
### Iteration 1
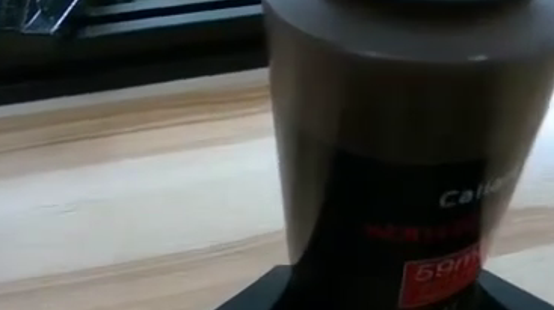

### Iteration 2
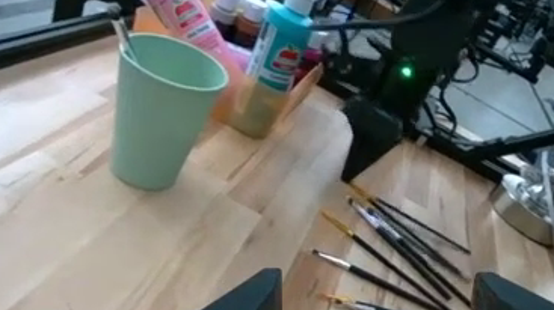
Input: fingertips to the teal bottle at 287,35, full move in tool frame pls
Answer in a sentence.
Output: The arm brings its fingertips to the teal bottle at 287,35 by translating the gripper 0.058 metres to the left, 0.060 metres up and 0.426 metres forward.
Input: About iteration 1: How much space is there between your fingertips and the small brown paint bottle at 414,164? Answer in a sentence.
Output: The Euclidean distance from the gripper fingertips to the small brown paint bottle at 414,164 is 0.057 metres.
